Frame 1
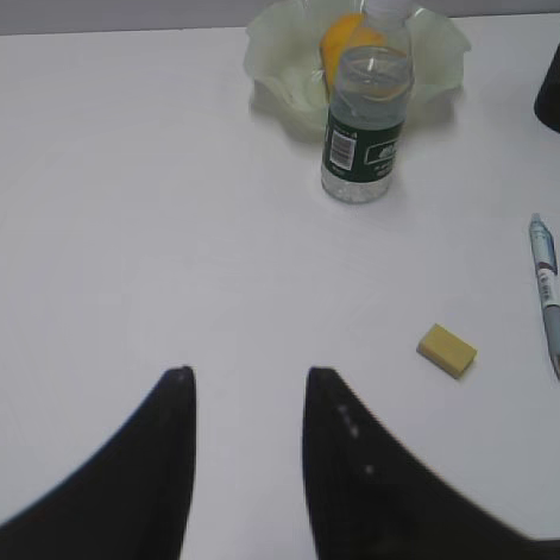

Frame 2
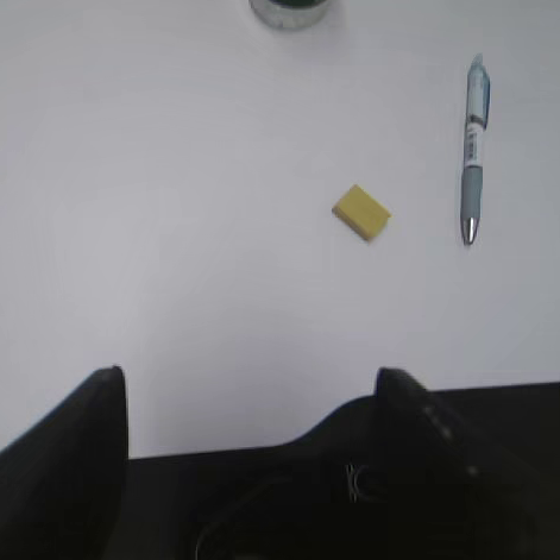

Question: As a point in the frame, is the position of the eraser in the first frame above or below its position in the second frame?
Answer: Below

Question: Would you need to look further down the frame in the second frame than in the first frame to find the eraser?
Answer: No

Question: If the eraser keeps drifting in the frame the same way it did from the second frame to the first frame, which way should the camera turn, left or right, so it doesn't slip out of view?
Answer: Right

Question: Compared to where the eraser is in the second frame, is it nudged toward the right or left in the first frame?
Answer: Right

